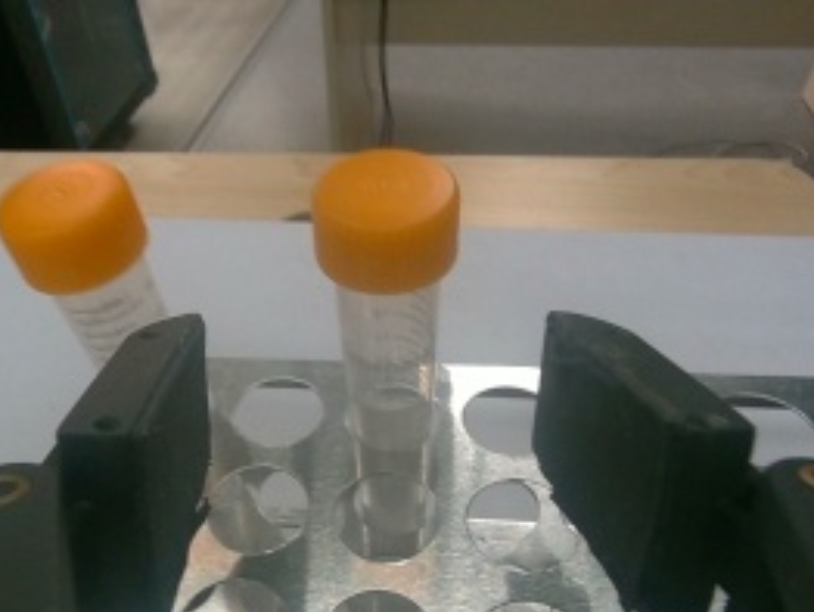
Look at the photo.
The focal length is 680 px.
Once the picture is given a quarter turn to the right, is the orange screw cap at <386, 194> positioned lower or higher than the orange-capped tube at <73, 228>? Lower
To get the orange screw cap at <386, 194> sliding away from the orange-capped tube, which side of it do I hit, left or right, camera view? Left
